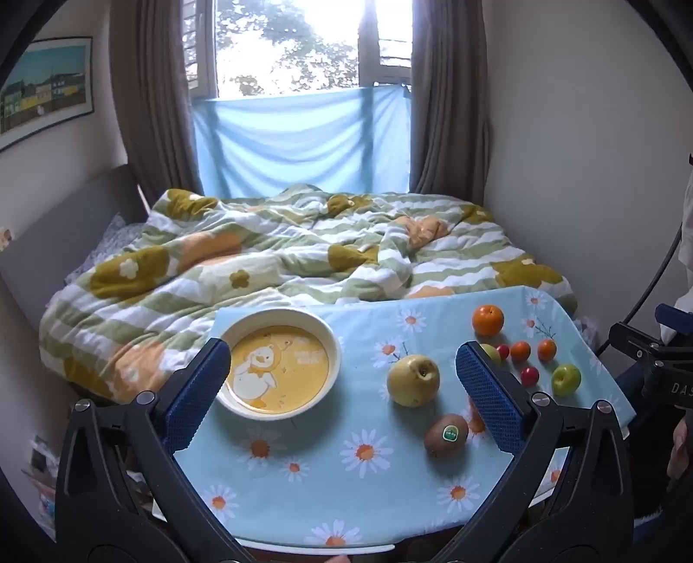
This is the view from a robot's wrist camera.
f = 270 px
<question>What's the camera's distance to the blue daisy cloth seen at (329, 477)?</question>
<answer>Measured from the camera, the blue daisy cloth seen at (329, 477) is 24.1 cm away.</answer>
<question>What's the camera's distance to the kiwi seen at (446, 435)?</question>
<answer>Measured from the camera, the kiwi seen at (446, 435) is 24.5 cm away.</answer>
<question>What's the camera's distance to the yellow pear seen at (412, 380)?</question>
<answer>Measured from the camera, the yellow pear seen at (412, 380) is 29.4 cm away.</answer>
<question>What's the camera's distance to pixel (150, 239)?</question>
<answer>Measured from the camera, pixel (150, 239) is 88.2 cm away.</answer>
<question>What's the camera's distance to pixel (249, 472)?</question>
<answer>Measured from the camera, pixel (249, 472) is 23.8 cm away.</answer>
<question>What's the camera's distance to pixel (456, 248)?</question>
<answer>Measured from the camera, pixel (456, 248) is 96.2 cm away.</answer>
